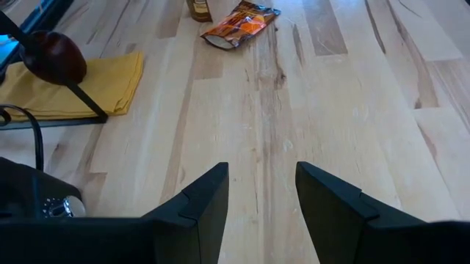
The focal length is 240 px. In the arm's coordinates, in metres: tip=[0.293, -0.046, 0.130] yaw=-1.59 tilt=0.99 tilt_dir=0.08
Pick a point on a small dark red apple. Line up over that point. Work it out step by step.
Small dark red apple: at (57, 45)
Where the gripper would land: (269, 241)
Offset right in the picture ≈ -0.265 m
Offset up in the picture ≈ 0.238 m
Picture right, in the arm's axes = (cos(yaw), sin(yaw)) = (cos(-1.59), sin(-1.59)) = (-0.019, -1.000)
Picture up, in the arm's axes = (-sin(yaw), cos(yaw)) = (1.000, -0.019)
Move = offset right * picture right + offset up * picture up = -0.265 * (-0.019, -1.000) + 0.238 * (1.000, -0.019) = (0.243, 0.260) m
New position = tip + move = (0.293, -0.046) + (0.243, 0.260) = (0.536, 0.214) m
Length of the move = sqrt(0.243^2 + 0.260^2) = 0.356 m
Lined up already (within 0.02 m)? 0.356 >= 0.02, so no
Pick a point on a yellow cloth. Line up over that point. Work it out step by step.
Yellow cloth: at (110, 83)
Where the gripper would land: (269, 241)
Offset right in the picture ≈ -0.218 m
Offset up in the picture ≈ 0.222 m
Picture right, in the arm's axes = (cos(yaw), sin(yaw)) = (cos(-1.59), sin(-1.59)) = (-0.019, -1.000)
Picture up, in the arm's axes = (-sin(yaw), cos(yaw)) = (1.000, -0.019)
Move = offset right * picture right + offset up * picture up = -0.218 * (-0.019, -1.000) + 0.222 * (1.000, -0.019) = (0.226, 0.214) m
New position = tip + move = (0.293, -0.046) + (0.226, 0.214) = (0.519, 0.168) m
Length of the move = sqrt(0.226^2 + 0.214^2) = 0.311 m
Lined up already (within 0.02 m)? 0.311 >= 0.02, so no
